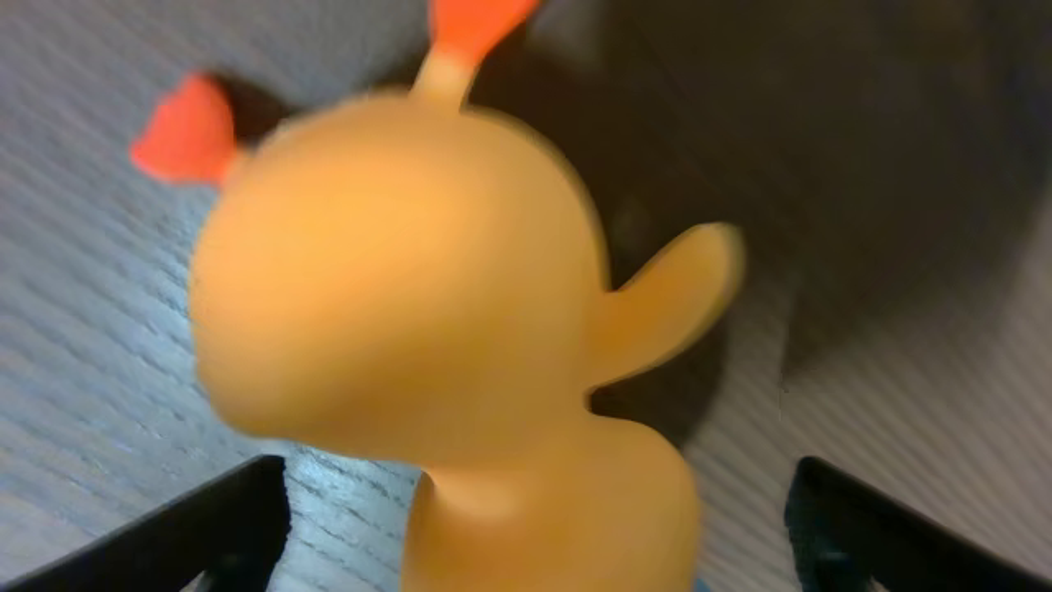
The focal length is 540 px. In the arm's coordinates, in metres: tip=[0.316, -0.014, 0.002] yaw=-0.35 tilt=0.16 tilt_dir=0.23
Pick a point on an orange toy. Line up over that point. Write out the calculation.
Orange toy: at (411, 313)
Spot straight below the gripper: (526, 486)
Gap right in the picture ~ -0.016 m
Gap up in the picture ~ 0.040 m
Picture right, in the arm's axes = (cos(yaw), sin(yaw)) = (cos(-0.35), sin(-0.35)) = (0.939, -0.343)
Picture up, in the arm's axes = (-sin(yaw), cos(yaw)) = (0.343, 0.939)
Move = gap right * picture right + gap up * picture up = -0.016 * (0.939, -0.343) + 0.040 * (0.343, 0.939) = (-0.001, 0.043) m
Goal = tip + move = (0.316, -0.014) + (-0.001, 0.043) = (0.315, 0.029) m
Distance to move = sqrt((-0.001)**2 + 0.043**2) = 0.043 m
Lined up already (within 0.02 m)? 0.043 >= 0.02, so no
